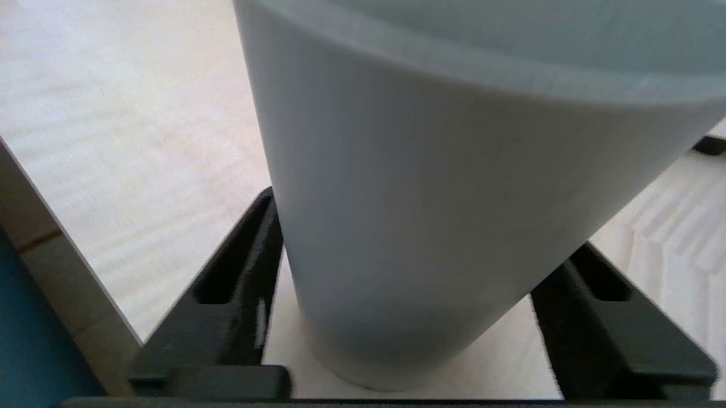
Question: How far is point 34,121 located from point 666,305? (in metres) Leave out the unit.
Answer: 0.299

Question: How far is point 47,361 located from point 298,366? (in metres) Leave out the unit.
Answer: 0.396

Question: How far is point 218,73 located from point 81,42? (in metres) Leave out the unit.
Answer: 0.094

Question: What distance separates point 298,366 from the camera? (in metres) Leave out the unit.
Answer: 0.123

